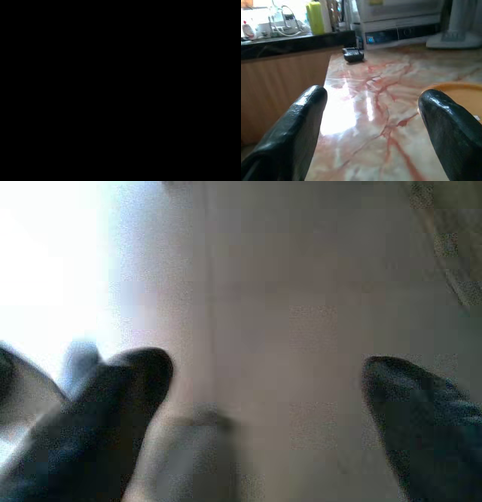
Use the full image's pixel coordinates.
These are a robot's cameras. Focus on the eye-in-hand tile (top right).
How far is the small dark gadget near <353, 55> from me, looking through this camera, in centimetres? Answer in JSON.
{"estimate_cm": 63.3}
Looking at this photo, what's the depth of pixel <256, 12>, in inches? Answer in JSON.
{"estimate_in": 46.9}
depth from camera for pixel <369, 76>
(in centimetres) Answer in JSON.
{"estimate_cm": 46.8}
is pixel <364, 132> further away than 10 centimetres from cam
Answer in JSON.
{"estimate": true}
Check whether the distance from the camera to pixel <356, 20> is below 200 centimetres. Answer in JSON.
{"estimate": true}
